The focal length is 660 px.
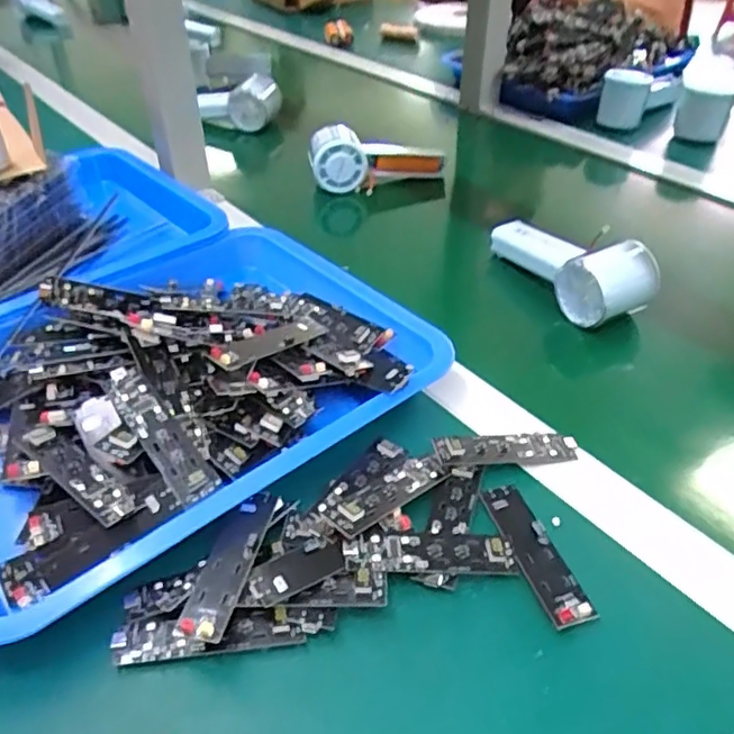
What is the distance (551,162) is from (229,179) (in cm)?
45.2

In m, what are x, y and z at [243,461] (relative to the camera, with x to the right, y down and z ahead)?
(-0.074, 0.056, 0.393)

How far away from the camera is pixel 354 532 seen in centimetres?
34.9

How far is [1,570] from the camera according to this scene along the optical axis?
0.34 meters

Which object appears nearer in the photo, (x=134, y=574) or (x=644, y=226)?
(x=134, y=574)

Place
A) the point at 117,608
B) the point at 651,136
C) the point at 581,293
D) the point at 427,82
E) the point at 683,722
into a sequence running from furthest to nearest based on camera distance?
the point at 427,82 → the point at 651,136 → the point at 581,293 → the point at 117,608 → the point at 683,722

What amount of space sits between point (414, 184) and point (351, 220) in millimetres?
82

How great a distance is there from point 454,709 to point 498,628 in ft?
0.14

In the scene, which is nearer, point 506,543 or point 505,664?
point 505,664

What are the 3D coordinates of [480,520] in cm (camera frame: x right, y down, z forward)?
(6.5, 8.8, 37.8)

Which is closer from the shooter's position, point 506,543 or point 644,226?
point 506,543

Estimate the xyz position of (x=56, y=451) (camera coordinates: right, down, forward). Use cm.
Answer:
(-17.4, 4.7, 36.8)

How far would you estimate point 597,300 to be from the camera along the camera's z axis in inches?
20.02

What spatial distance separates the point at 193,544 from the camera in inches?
14.22

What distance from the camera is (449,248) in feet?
3.37

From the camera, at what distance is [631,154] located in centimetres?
86.0

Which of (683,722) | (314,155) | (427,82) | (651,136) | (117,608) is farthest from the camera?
(427,82)

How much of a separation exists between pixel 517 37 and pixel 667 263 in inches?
14.99

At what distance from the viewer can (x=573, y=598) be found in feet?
1.10

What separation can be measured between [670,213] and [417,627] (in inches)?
29.39

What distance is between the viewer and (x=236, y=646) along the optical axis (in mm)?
321

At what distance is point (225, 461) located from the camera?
0.39 meters

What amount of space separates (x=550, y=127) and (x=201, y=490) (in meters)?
0.72
